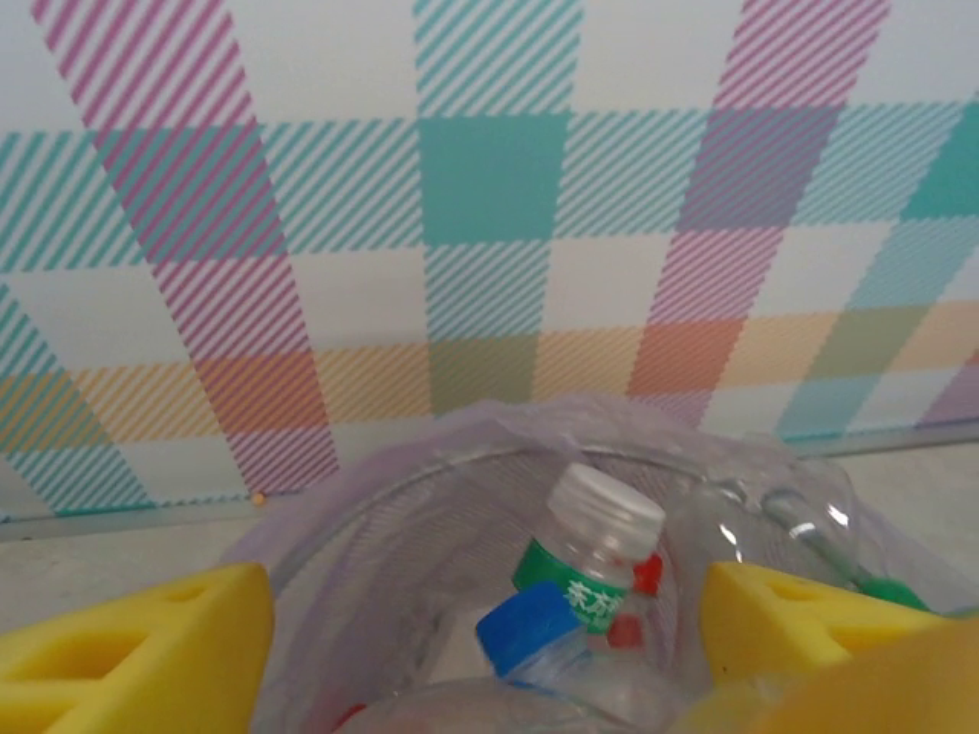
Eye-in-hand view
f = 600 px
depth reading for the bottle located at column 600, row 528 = 21cm.
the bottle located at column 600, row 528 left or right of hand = Right.
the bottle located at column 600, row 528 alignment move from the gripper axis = 4cm right, then 7cm down.
